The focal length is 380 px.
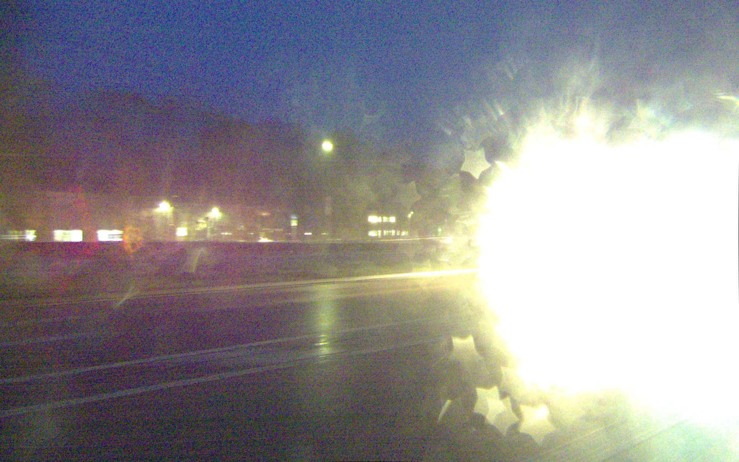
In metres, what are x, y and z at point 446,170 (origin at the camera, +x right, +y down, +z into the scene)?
(15.65, -12.80, 79.71)

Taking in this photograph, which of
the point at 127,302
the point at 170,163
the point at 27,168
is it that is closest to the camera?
the point at 127,302

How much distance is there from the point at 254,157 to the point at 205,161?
6723 mm

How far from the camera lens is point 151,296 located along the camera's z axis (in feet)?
28.2

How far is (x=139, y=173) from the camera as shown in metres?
38.7

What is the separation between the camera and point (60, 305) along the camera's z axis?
26.5ft

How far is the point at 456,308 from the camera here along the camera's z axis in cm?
760

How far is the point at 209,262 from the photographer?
1100 centimetres

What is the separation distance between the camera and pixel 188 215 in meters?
44.9

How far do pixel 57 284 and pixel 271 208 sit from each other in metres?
37.7

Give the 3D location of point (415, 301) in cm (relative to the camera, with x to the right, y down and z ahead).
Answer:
(96, 143, 833)

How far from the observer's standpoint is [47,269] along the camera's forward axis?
9.33 m

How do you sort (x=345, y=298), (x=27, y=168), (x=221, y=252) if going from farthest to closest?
(x=221, y=252) → (x=27, y=168) → (x=345, y=298)

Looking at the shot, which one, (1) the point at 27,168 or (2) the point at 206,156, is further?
(2) the point at 206,156

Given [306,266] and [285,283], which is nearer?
[285,283]

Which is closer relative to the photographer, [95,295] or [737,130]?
[95,295]

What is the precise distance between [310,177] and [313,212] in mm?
14120

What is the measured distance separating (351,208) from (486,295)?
44357 mm

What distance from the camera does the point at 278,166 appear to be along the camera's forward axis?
5397cm

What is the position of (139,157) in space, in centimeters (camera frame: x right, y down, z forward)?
(-2313, -728, 3770)

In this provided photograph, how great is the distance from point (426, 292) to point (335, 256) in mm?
5312

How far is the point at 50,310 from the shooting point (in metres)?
8.26

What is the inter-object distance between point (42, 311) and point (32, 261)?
3.19 m
